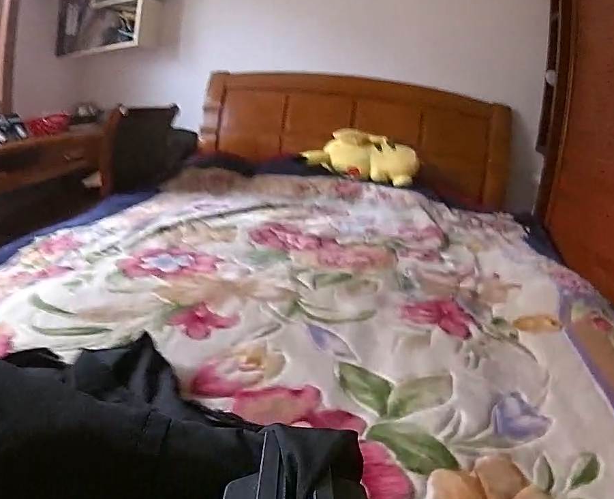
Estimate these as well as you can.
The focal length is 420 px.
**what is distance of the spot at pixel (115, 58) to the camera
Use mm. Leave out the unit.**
1975

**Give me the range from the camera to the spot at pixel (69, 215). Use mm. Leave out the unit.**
1438

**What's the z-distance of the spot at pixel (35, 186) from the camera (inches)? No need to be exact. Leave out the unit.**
57

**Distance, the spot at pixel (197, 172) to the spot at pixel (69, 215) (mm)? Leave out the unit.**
530

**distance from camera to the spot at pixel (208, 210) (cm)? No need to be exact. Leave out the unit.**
121

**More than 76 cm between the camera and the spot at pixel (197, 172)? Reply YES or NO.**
YES

